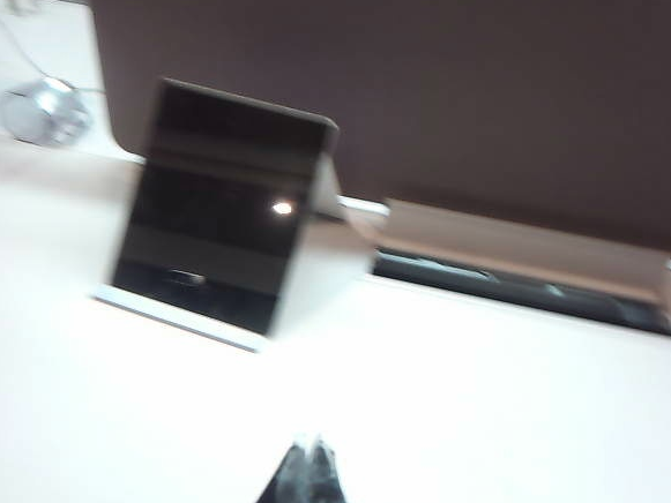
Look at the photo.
<question>Which object has the greater depth, the point at (192, 299) or the point at (1, 66)?</question>
<answer>the point at (1, 66)</answer>
<question>How far does the camera sit from the point at (104, 306)? Roughly is fine. Write numbers in words.</question>
<answer>fifty-seven centimetres</answer>
<question>What's the depth to the point at (472, 42)? Roughly is fine. Write numbers in words.</question>
<answer>fifty-five centimetres</answer>
